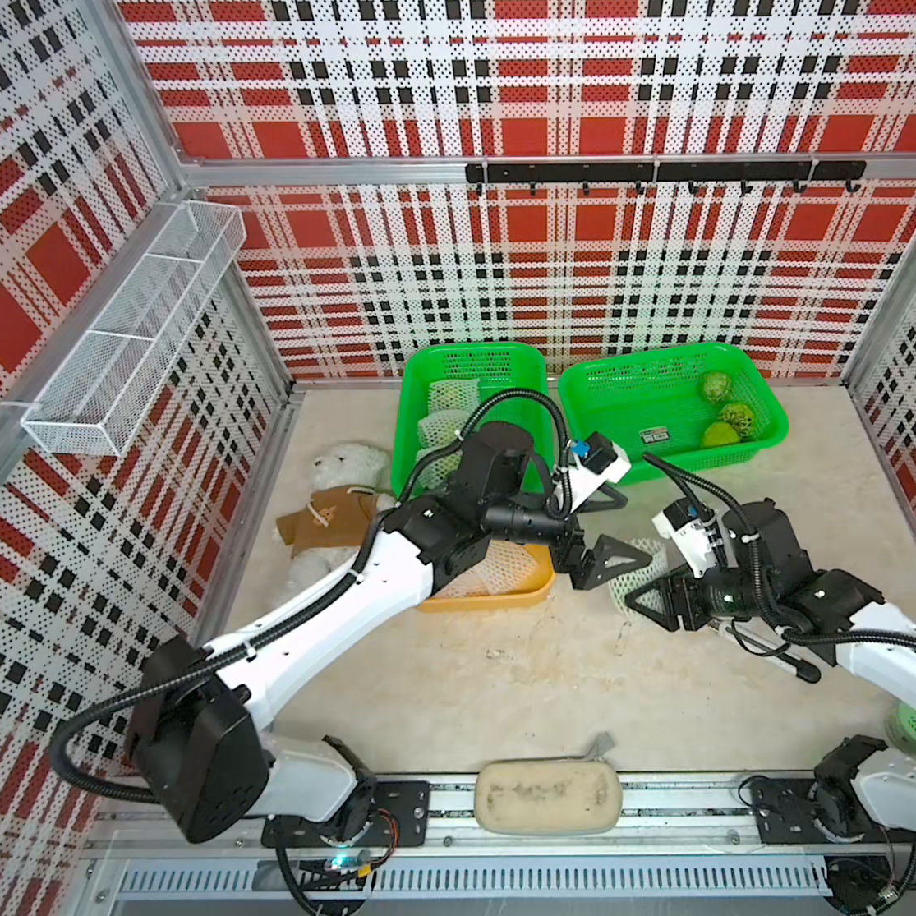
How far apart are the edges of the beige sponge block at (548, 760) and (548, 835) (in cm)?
8.3
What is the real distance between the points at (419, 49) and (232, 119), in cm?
29.8
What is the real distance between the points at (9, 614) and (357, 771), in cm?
40.3
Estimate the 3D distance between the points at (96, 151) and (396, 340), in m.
0.547
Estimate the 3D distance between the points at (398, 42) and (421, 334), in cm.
52.2
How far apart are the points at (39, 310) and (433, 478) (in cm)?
49.6
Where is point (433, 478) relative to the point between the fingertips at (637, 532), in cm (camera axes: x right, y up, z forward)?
-22.0, 6.7, -7.6
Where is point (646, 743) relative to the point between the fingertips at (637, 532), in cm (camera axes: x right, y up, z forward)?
3.0, -30.0, 11.4
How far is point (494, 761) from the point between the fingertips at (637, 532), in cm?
37.0
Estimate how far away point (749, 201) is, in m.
0.988
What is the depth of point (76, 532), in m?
0.730
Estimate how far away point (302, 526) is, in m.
0.950
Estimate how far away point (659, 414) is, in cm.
113.3
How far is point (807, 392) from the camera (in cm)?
125.2
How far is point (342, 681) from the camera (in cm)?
86.9
